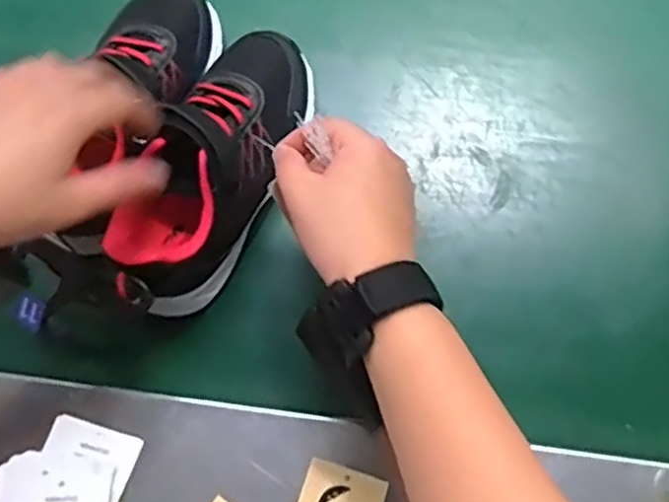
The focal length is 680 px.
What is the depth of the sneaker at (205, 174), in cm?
42.0
